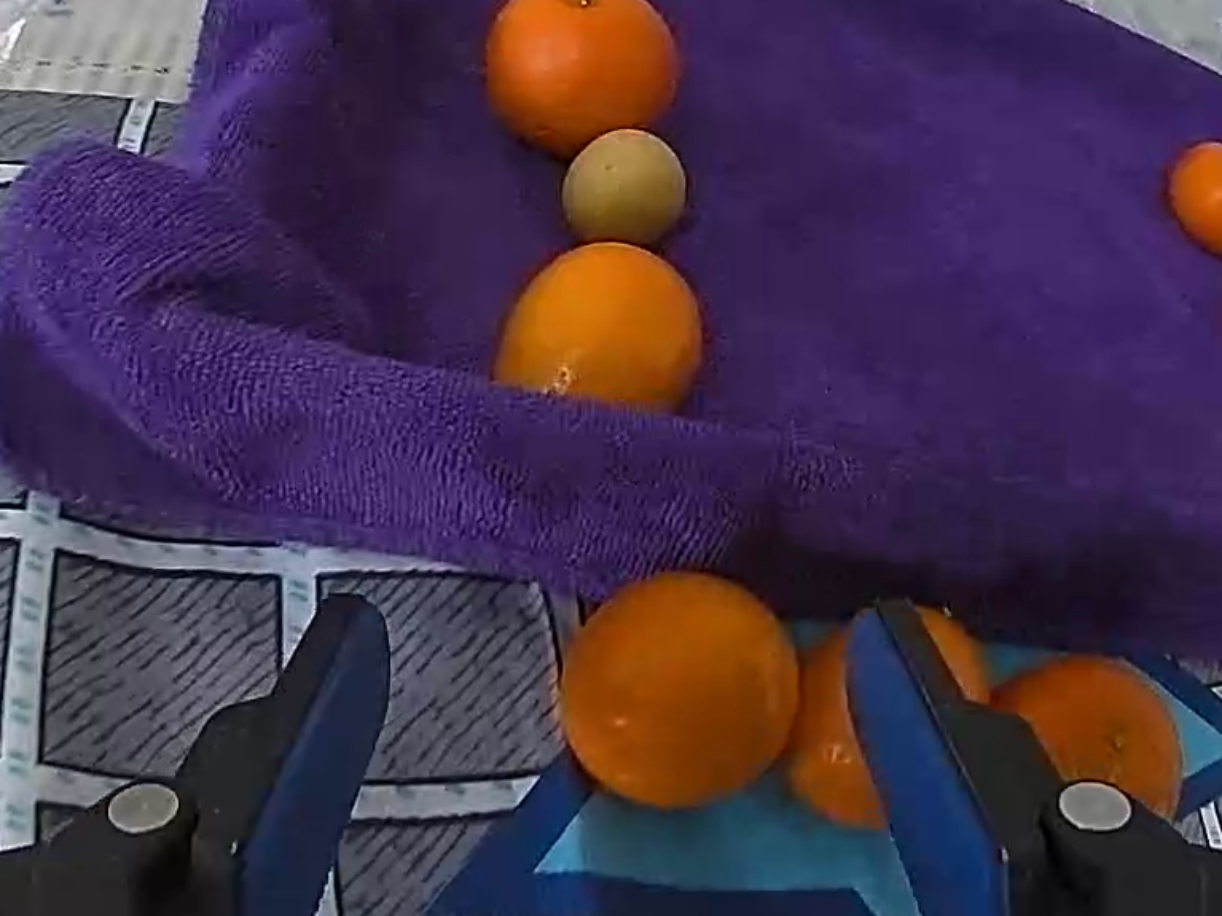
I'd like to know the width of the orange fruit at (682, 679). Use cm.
3.2
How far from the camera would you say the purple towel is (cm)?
20.5
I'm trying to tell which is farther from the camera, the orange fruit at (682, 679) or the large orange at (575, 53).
large orange
